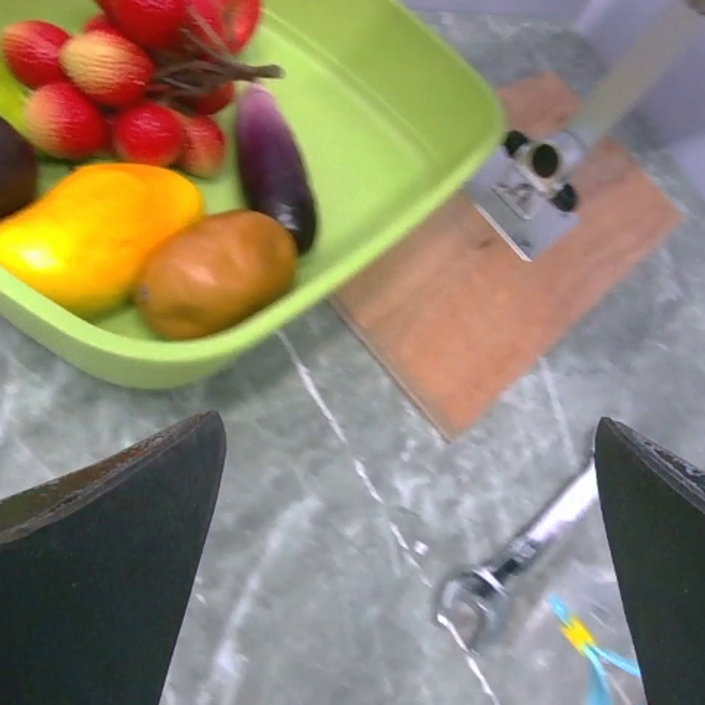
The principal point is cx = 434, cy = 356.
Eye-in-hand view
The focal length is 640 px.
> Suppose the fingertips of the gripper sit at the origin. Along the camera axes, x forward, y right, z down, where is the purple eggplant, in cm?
(23.3, -9.4, -13.5)
